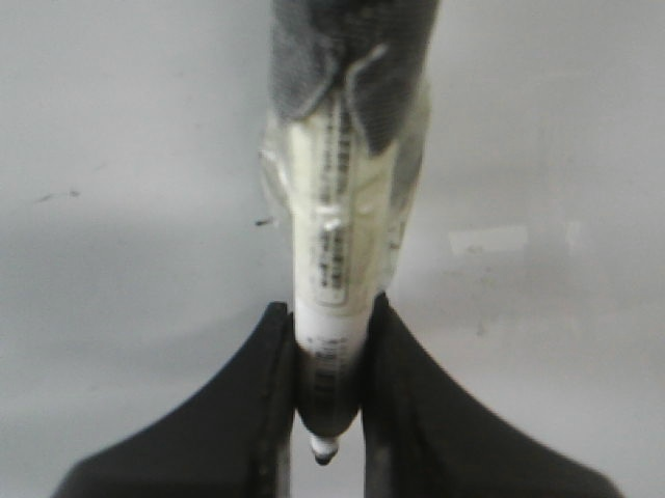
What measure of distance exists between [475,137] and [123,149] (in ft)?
0.226

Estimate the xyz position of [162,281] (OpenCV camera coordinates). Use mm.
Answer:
(-39, 13, 118)

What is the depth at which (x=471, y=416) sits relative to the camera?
2.85 inches

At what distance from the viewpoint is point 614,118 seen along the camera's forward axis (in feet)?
0.329

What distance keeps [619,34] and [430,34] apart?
36 millimetres

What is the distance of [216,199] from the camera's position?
10.7 cm

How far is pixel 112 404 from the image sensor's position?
5.60 inches

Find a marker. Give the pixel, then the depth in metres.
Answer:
[337,239], 0.081 metres

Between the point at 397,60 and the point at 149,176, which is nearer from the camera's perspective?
the point at 397,60

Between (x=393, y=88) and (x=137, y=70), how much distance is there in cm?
4.8

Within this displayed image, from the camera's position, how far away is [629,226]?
0.116 m

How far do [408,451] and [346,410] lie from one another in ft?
0.128

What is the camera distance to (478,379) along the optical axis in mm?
145

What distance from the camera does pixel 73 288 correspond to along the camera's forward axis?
0.118 metres

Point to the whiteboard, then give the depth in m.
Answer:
(126, 258), 0.114 m

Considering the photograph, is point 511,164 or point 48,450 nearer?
point 511,164

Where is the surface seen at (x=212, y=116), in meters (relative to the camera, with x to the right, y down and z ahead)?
(-0.023, -0.020, 0.096)

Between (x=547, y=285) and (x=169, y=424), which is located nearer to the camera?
(x=169, y=424)

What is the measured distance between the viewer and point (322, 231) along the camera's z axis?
3.19 inches
